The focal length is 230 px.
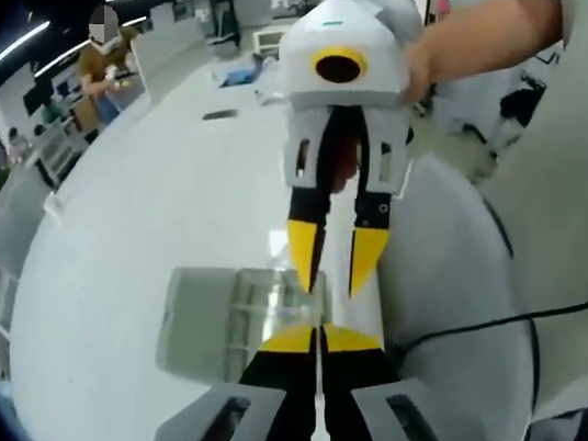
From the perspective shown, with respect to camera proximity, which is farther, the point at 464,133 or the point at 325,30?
the point at 464,133

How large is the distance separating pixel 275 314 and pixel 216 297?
0.088m

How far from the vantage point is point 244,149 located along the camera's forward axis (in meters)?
0.540

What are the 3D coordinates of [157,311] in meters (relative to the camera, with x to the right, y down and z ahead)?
(-0.230, 0.146, 0.317)

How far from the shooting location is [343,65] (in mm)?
93

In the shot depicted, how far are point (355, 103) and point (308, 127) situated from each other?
0.035m

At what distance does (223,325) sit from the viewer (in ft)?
0.928

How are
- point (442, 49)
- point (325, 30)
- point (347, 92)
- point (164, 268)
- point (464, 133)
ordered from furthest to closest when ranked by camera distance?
point (464, 133) > point (164, 268) > point (442, 49) > point (347, 92) > point (325, 30)

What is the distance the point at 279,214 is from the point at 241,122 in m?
0.370

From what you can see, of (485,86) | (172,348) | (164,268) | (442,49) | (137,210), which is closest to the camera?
(442,49)

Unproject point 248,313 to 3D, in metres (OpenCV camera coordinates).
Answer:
(-0.066, 0.129, 0.306)

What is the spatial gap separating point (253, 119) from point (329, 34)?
0.607 meters

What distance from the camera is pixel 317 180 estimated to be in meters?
0.148

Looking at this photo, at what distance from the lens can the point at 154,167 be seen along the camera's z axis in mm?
547

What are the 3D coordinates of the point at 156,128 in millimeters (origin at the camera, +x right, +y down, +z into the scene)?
(-507, -332, 695)

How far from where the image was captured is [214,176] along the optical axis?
19.34 inches

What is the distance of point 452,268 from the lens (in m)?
0.226

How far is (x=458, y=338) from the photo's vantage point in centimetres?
19.5

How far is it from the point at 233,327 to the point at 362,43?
306mm

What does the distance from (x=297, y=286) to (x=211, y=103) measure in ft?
2.438

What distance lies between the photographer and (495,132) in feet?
5.296

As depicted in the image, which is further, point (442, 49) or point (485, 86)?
point (485, 86)
